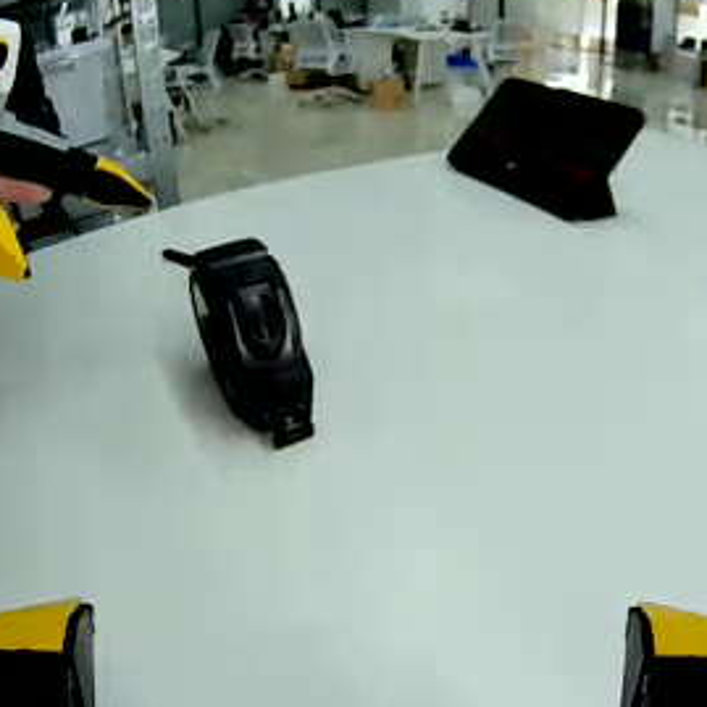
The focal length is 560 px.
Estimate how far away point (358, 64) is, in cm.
438.6
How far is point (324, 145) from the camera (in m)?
3.267
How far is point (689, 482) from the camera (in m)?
0.243
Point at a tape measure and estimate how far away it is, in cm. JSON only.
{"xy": [250, 332], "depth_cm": 27.3}
